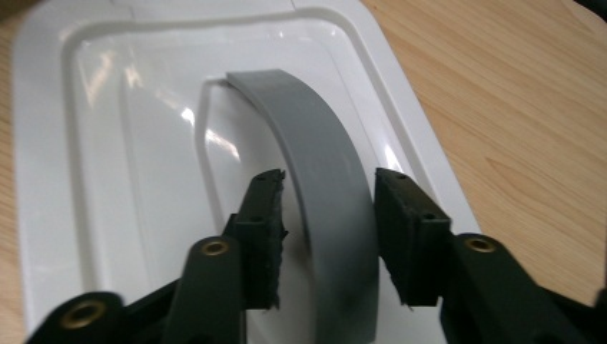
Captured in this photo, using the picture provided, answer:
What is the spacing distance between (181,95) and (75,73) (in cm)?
4.4

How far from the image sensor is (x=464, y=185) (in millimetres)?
162

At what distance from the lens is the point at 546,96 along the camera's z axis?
20.4cm

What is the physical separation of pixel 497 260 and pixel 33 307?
5.38 inches

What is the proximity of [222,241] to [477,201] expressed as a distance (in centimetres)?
14.2

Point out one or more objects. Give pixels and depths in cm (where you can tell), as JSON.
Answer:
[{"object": "lid", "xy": [130, 144], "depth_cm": 12.8}, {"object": "curved grey handle", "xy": [322, 188]}]

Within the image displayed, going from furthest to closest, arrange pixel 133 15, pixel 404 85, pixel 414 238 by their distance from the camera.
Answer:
pixel 404 85
pixel 133 15
pixel 414 238

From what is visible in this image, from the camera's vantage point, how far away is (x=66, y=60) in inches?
5.18

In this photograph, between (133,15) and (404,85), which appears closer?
(133,15)

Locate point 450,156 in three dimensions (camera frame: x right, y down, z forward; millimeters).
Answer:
(79, -8, 167)

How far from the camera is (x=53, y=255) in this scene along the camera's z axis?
0.108 metres

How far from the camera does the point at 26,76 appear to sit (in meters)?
0.127

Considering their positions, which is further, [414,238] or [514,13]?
[514,13]

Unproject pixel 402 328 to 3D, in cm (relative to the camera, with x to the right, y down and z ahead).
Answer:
(3.6, 5.7, 11.3)

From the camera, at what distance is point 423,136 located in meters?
0.165

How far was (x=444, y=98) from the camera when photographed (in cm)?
18.1

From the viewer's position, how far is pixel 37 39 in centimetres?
12.9

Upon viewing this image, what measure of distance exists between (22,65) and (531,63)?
0.942 feet
